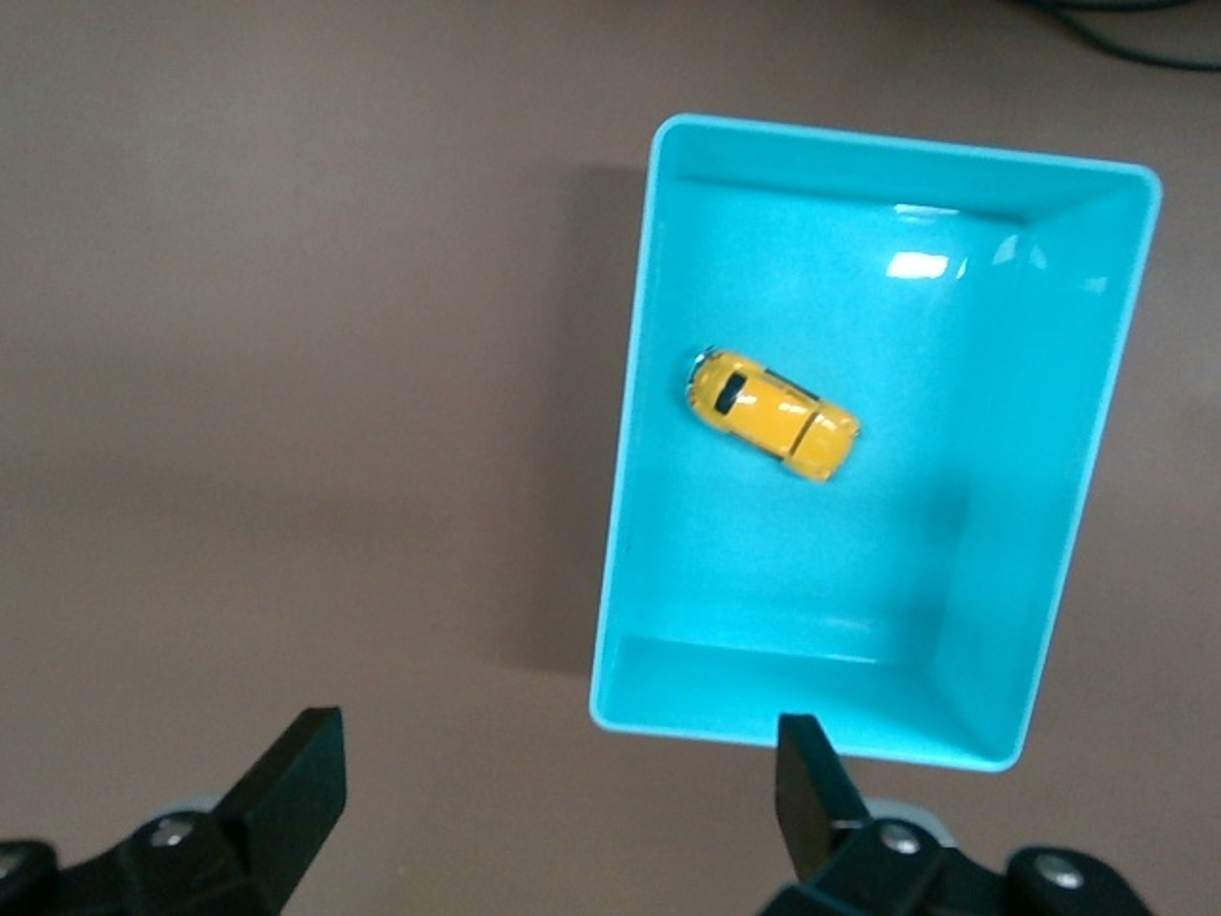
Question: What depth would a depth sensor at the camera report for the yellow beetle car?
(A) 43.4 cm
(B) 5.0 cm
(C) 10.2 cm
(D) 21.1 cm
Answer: A

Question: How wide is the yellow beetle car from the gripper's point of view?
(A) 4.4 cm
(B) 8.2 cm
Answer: A

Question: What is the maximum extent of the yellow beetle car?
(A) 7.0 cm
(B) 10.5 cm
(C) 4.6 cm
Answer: B

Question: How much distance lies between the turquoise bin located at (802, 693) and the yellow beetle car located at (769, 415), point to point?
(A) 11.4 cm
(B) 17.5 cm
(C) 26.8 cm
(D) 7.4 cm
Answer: B

